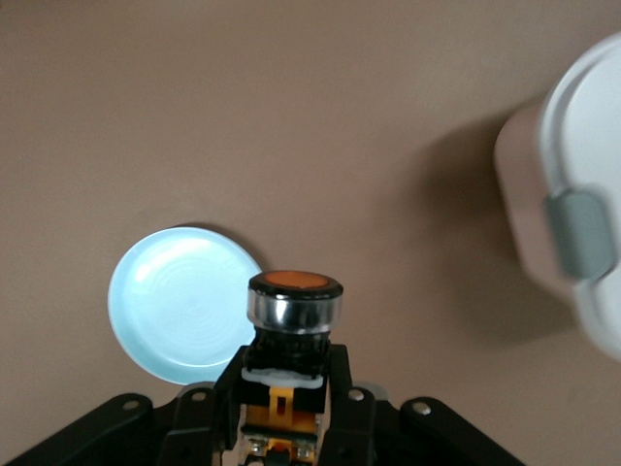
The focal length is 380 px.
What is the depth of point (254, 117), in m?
0.403
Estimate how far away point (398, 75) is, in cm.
39.1
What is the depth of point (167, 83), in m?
0.400
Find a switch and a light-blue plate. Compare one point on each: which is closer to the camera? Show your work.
Switch: at (293, 303), depth ≈ 12.6 cm
Light-blue plate: at (179, 301), depth ≈ 42.9 cm
Compare the depths: 12.6 < 42.9
Closer to the camera: switch
